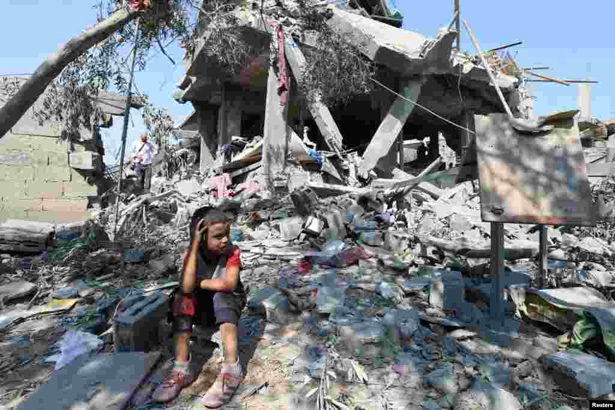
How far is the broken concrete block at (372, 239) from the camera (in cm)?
471.9
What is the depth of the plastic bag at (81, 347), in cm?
230.7
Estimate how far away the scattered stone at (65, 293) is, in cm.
343.0
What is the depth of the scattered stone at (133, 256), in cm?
445.3
